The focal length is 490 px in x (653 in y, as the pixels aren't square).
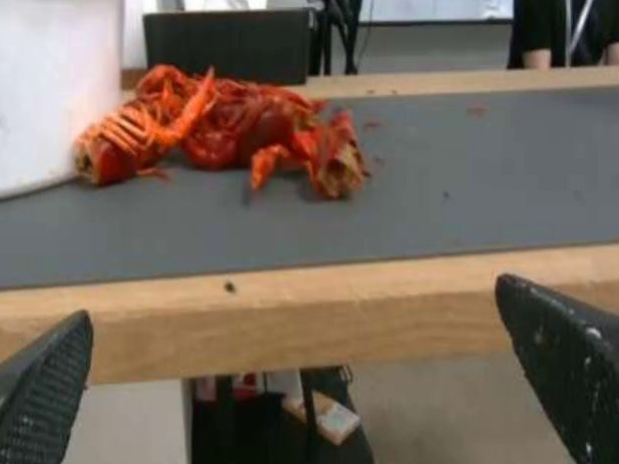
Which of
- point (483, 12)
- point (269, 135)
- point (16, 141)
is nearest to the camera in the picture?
point (16, 141)

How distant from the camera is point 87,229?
22.4cm

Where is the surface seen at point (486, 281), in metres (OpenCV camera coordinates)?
(0.065, 0.015, 0.191)

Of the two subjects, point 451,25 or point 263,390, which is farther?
point 451,25

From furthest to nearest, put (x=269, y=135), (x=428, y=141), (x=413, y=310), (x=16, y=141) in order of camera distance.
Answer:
(x=428, y=141)
(x=269, y=135)
(x=16, y=141)
(x=413, y=310)

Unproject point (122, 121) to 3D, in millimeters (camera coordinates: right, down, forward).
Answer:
(-113, -50, 282)

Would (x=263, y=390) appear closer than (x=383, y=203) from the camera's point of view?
No

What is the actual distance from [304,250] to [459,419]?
135.4 centimetres

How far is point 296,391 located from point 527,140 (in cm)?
97.5

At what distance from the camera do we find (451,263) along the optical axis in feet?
0.664

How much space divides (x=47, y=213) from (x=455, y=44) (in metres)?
2.936

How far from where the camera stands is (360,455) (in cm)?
118.5

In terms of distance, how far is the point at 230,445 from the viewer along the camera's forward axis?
1164 millimetres

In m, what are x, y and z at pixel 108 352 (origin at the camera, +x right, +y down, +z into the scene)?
(-0.075, 0.034, 0.171)

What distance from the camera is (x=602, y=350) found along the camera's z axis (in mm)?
90

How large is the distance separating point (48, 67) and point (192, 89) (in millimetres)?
159

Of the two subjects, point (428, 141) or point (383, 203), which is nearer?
point (383, 203)

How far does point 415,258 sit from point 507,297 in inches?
3.38

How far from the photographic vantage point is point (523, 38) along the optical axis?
1.947 m

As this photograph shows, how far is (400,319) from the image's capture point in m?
0.186

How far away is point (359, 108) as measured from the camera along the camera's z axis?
509 millimetres

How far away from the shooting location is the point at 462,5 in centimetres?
272.7

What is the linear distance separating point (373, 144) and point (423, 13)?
8.303ft
